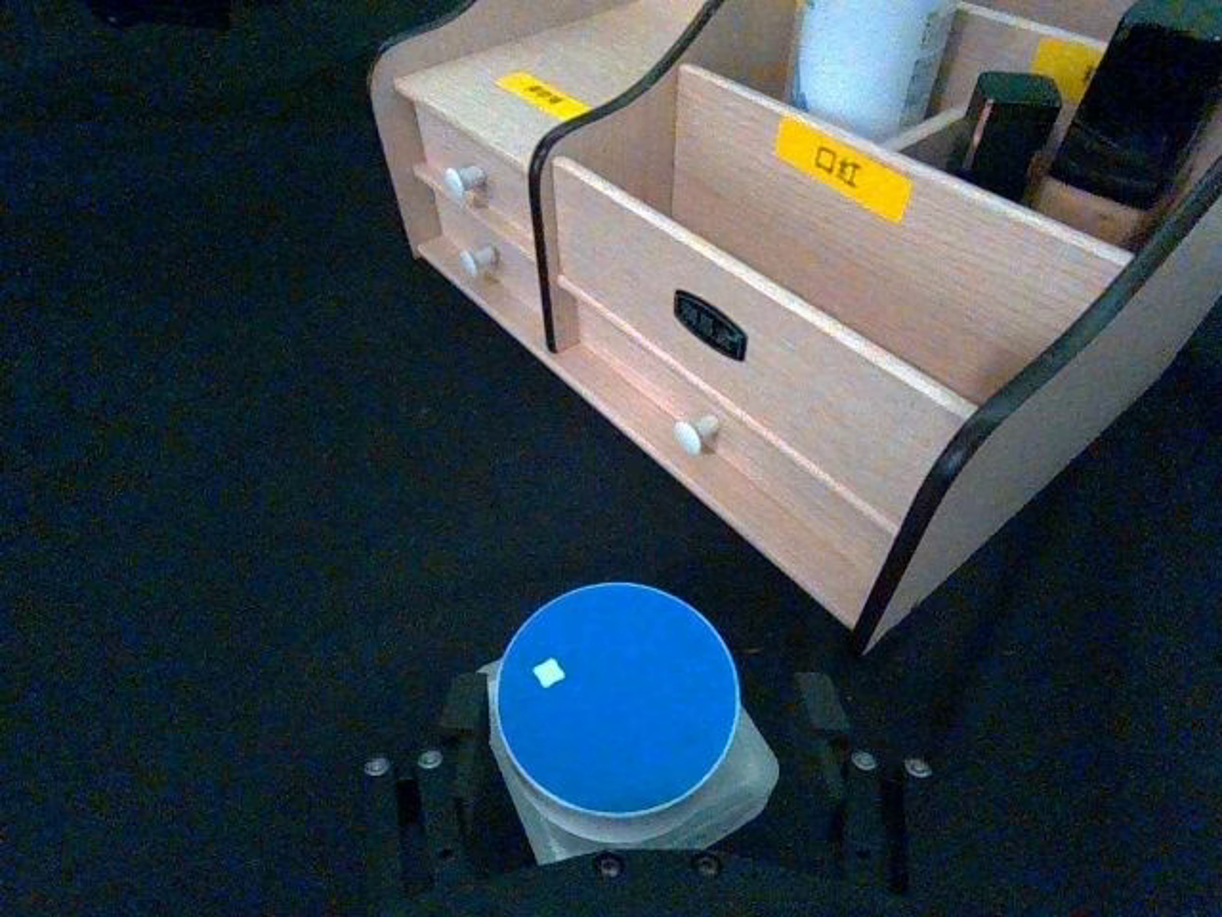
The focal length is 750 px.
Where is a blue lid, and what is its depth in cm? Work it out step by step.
Position in the image: (617, 692)
Opposite edges: (499, 701), (737, 701)
Size in the image = 737 - 499 = 238 px
True size ≈ 5.2 cm
Distance from the camera = focal length * true size / size in the image = 750 * 5.2 / 238 = 16.4 cm
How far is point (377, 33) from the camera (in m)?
0.569
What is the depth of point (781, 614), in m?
0.239
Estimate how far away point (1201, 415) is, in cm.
28.0
